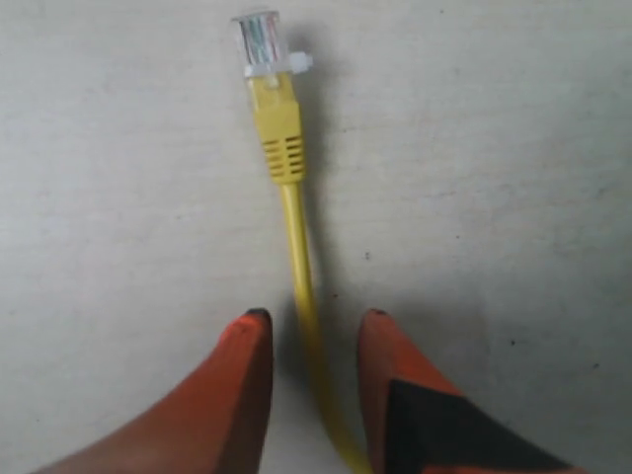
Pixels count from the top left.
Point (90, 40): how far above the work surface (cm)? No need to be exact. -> 0 centimetres
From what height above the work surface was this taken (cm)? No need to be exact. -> 13 centimetres
